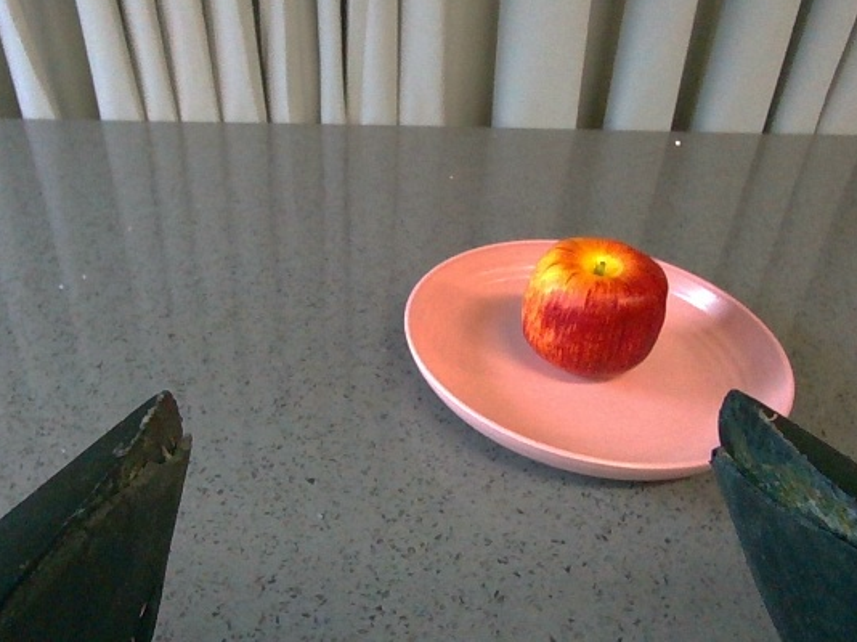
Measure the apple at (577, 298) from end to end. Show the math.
Real span ≈ 6.8 cm
Opposite edges: (531, 275), (657, 338)
Span in pixels = √((657 - 531)² + (338 - 275)²) = 141 px
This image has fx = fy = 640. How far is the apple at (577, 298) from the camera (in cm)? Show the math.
Depth = focal length × real span / span in pixels = 640 × 6.8 / 141 = 30.9 cm
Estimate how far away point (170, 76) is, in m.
0.722
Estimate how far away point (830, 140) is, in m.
0.722
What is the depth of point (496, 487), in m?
0.280
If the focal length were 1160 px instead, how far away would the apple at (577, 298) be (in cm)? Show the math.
Depth = focal length × real span / span in pixels = 1160 × 6.8 / 141 = 55.9 cm
